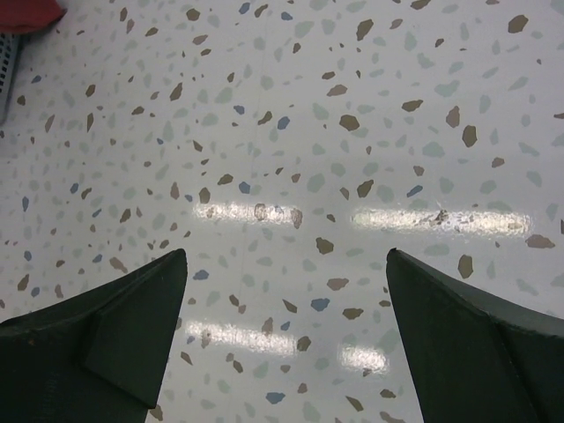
distance from camera to the surface at (367, 244)? (in m)

0.332

distance from camera to the surface at (120, 352)? (in m)

0.090

distance from camera to the surface at (434, 311)? (in m)

0.101

distance from camera to the surface at (91, 282)? (in m)

0.425

distance from camera to the surface at (206, 374)? (in m)

0.364

distance from camera to the surface at (520, 179)? (in m)

0.300

